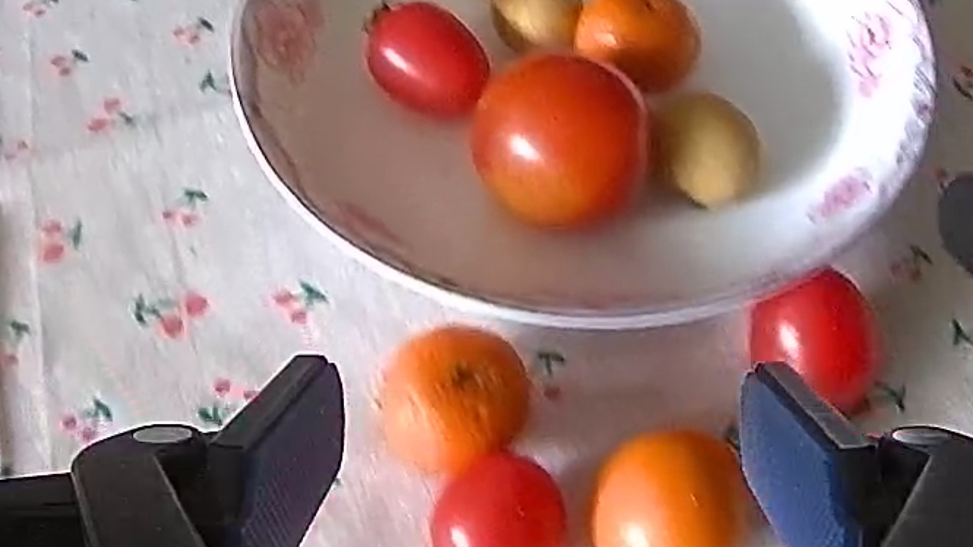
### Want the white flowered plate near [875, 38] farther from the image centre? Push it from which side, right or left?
Left.

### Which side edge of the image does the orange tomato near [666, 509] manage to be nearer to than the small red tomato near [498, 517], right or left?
Right.

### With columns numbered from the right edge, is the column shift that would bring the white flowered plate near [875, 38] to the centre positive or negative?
Positive.

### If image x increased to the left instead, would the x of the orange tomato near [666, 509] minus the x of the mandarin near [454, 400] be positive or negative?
Negative.

